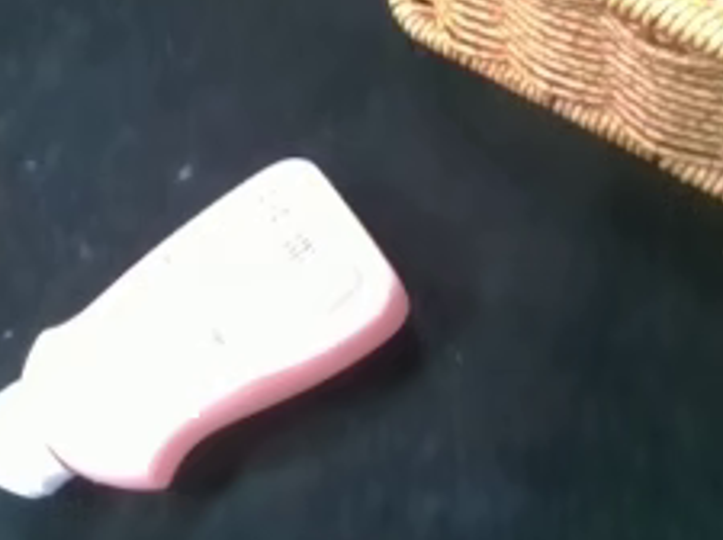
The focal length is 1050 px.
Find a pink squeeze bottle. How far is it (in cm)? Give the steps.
Pixel: (261, 300)
Opposite edges: (121, 280), (222, 425)
Span in the image = √((222 - 121)² + (425 - 280)²) = 177 px
True span ≈ 4.5 cm
Depth = focal length · true span / span in the image = 1050 · 4.5 / 177 = 26.7 cm
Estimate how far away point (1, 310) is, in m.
0.30
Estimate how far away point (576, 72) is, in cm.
26.7
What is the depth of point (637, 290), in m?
0.26
